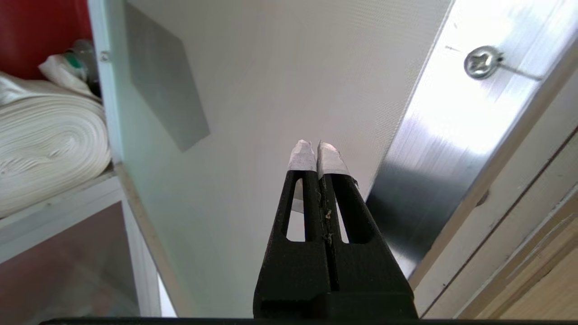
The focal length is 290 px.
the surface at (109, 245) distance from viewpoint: 0.73 meters.
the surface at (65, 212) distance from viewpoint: 0.58 meters.
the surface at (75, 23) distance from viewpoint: 0.59 meters.
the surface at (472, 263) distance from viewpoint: 0.42 meters.
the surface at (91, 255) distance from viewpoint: 0.69 meters.
